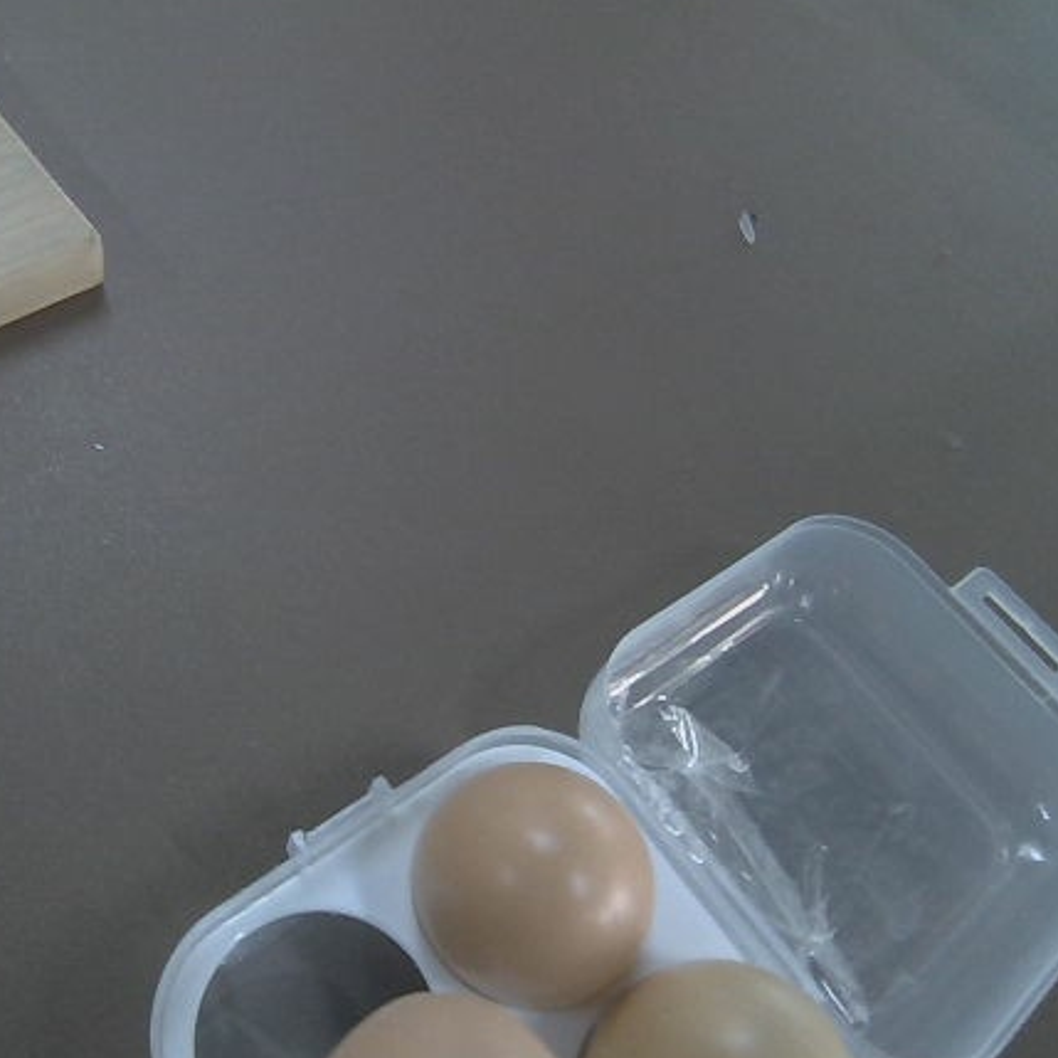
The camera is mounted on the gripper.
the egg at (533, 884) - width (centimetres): 4.1
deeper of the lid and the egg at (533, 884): lid
